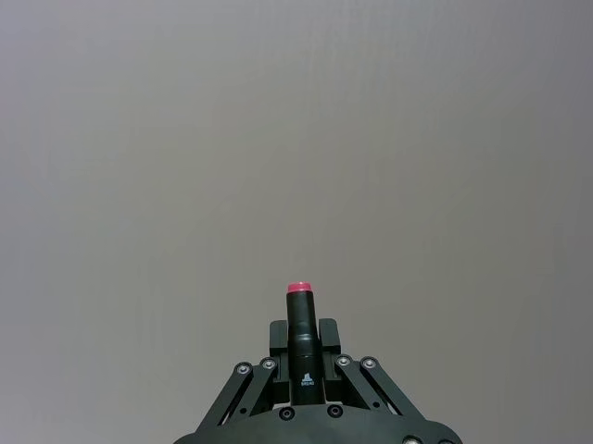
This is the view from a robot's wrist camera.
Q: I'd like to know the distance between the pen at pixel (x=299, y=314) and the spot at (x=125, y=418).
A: 290 mm
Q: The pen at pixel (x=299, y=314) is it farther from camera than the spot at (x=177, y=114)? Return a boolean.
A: false
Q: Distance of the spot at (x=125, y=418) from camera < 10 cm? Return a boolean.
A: false
